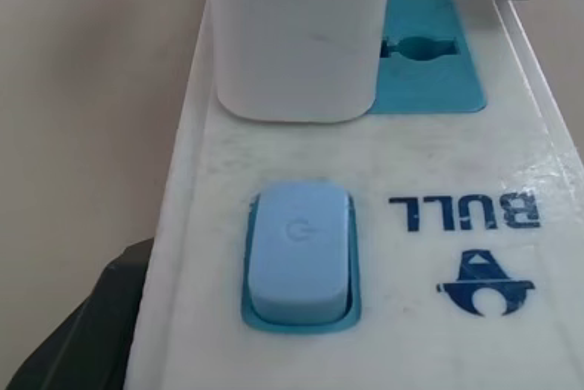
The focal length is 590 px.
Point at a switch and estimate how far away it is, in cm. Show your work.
Location: (300, 267)
Edge pixels: (249, 253), (349, 253)
Size in pixels = 349 - 249 = 100 px
Real size: about 1.1 cm
Distance = focal length * real size / size in pixels = 590 * 1.1 / 100 = 6.5 cm
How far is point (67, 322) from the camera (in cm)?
7.3
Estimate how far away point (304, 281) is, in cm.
6.5
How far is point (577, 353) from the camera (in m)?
0.06
